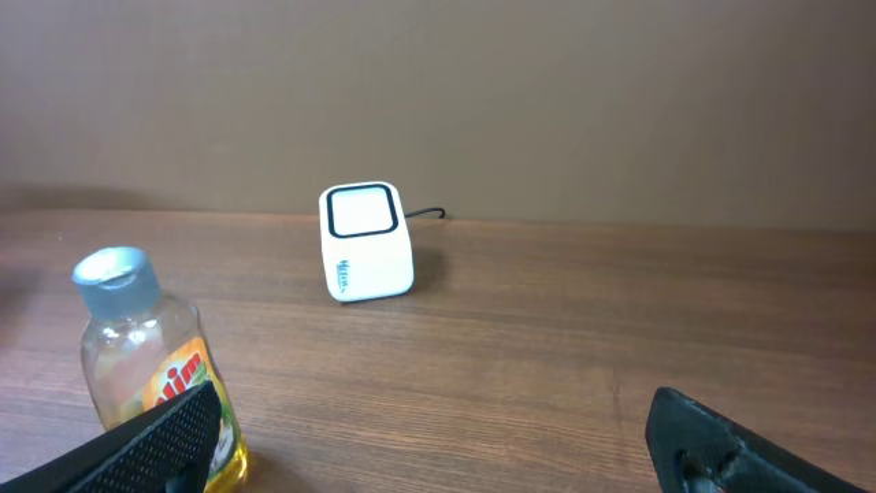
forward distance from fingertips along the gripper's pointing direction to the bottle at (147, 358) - 98 mm.
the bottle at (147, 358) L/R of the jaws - Left.
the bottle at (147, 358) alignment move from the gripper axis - Left by 139 mm, then down by 67 mm.
